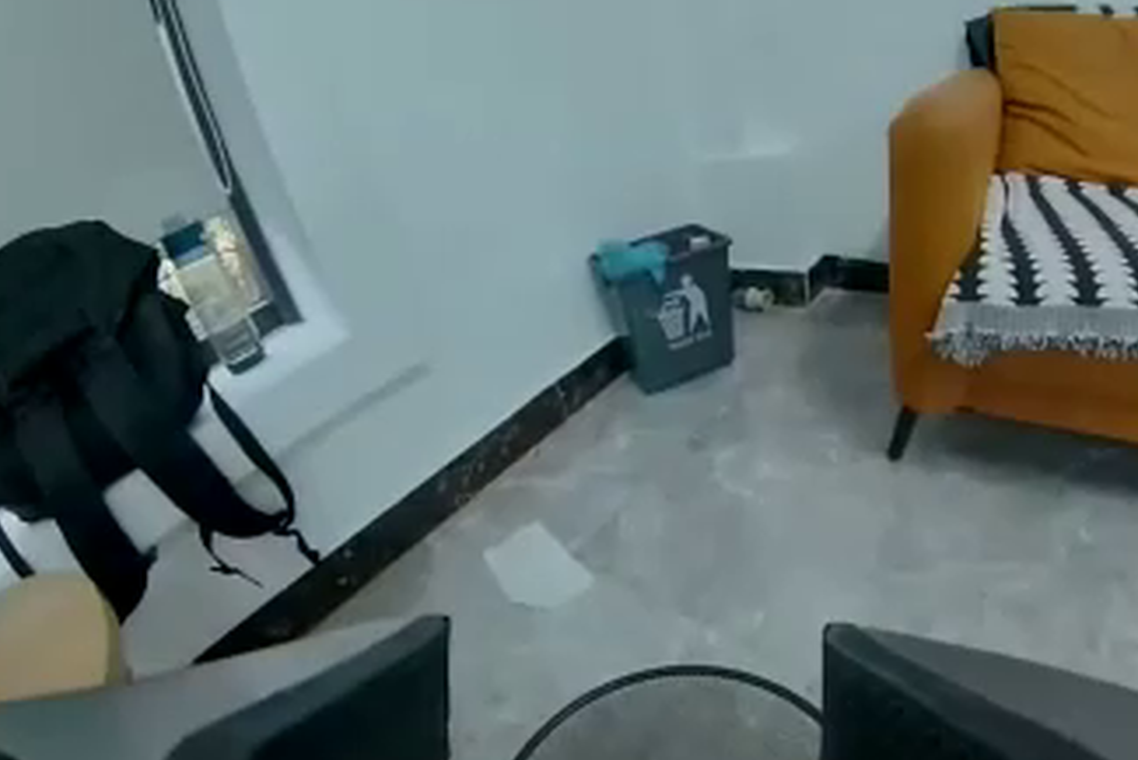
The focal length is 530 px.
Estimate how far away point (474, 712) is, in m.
0.586
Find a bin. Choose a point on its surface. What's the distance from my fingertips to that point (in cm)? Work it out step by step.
Where the fingertips would meet: at (592, 630), depth ≈ 10.7 cm
Bin: at (674, 327), depth ≈ 104.1 cm
Forward = object depth - fingertip depth = 104.1 - 10.7 = 93.4 cm
Right of the fingertips ≈ 10.3 cm
Down from the fingertips ≈ -16.0 cm
Total distance = √(forward² + right² + down²) = √(93.4² + 10.3² + (-16.0)²) = 95.3 cm
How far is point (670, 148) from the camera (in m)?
1.178
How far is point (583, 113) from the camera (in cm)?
97.1
